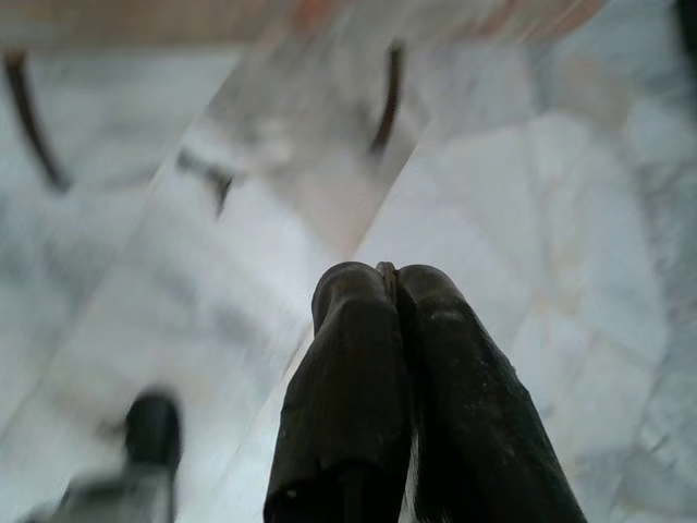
I want to know how far the surface at 488,268 is from the camera. Answer: 32.7 inches
Along the viewing direction, how far away is the surface at 634,404? Answer: 35.2 inches
Camera distance of the surface at 503,283? Answer: 32.9 inches
Distance of the surface at 634,404 relative to the surface at 503,283? Answer: 15.3 inches
The surface at 636,490 — depth? Answer: 34.8 inches
